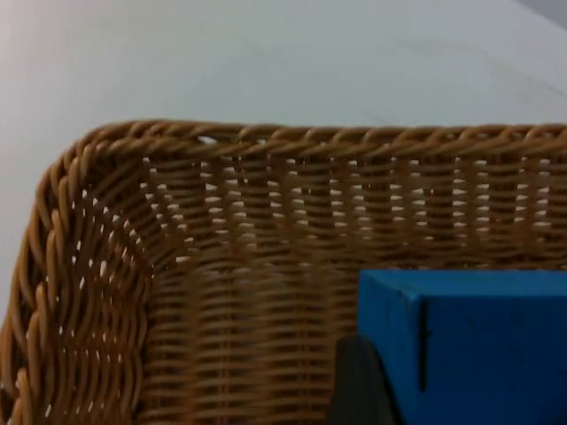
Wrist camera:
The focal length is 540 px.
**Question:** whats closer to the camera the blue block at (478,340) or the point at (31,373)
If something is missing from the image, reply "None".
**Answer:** blue block at (478,340)

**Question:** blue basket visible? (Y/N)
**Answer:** N

